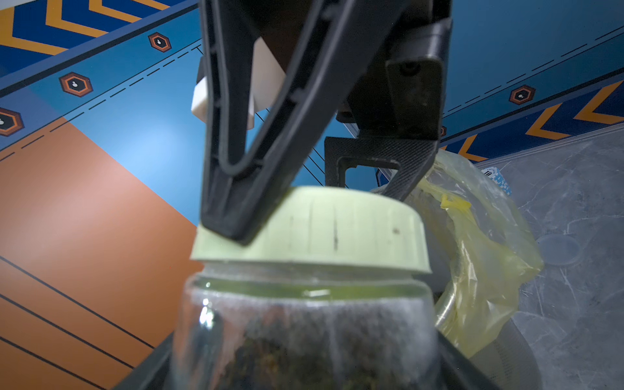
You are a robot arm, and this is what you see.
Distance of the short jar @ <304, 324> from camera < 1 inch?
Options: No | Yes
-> No
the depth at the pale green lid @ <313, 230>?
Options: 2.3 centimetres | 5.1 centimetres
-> 5.1 centimetres
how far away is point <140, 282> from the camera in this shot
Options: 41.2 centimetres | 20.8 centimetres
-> 41.2 centimetres
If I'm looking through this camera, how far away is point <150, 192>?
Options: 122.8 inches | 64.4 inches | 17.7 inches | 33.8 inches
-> 17.7 inches
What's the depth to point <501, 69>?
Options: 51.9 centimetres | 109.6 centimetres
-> 51.9 centimetres
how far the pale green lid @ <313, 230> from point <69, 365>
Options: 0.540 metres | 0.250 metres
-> 0.540 metres
